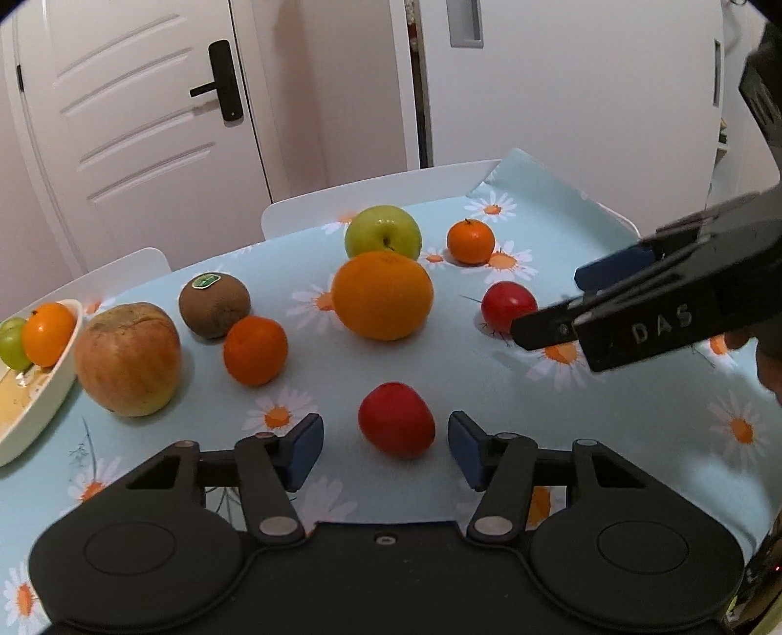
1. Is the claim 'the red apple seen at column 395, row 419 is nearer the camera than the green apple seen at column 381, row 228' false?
no
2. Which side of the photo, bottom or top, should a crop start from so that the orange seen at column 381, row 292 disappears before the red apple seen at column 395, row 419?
top
